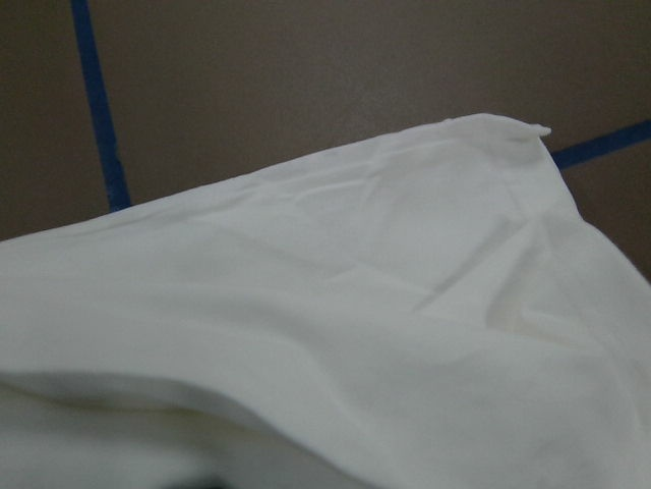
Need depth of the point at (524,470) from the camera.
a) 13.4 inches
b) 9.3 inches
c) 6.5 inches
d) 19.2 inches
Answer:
c
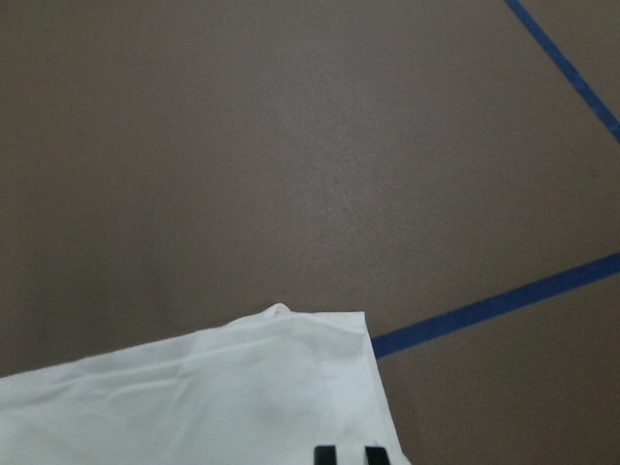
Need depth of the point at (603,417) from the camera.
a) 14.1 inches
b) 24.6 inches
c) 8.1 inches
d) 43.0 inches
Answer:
c
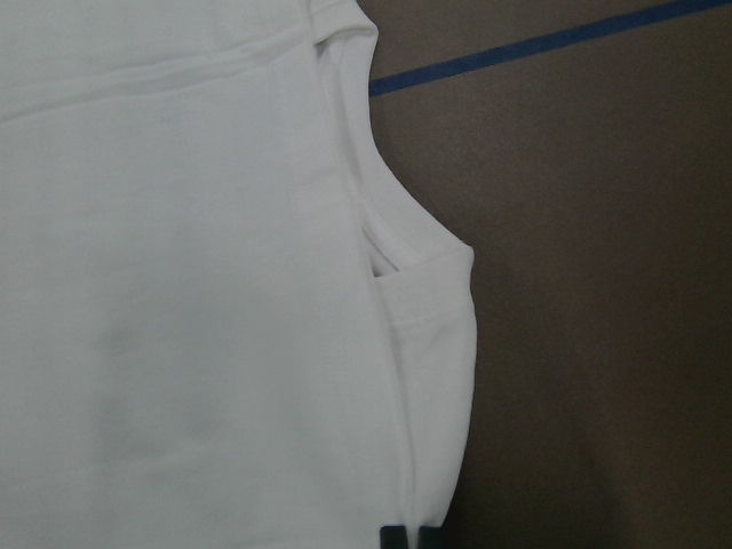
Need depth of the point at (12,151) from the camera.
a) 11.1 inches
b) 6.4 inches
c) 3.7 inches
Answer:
a
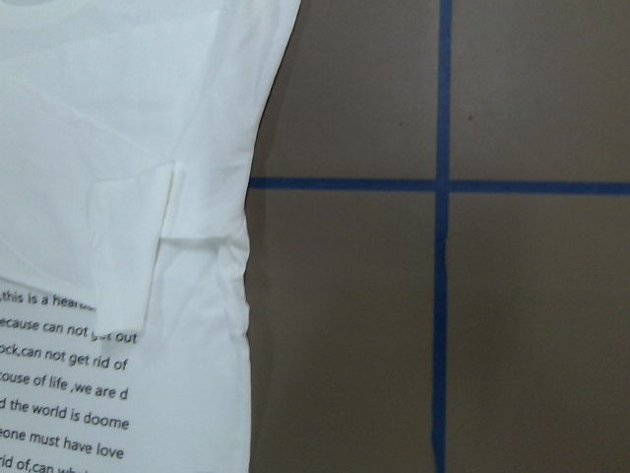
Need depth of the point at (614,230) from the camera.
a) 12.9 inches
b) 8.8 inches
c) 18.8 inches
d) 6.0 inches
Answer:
a
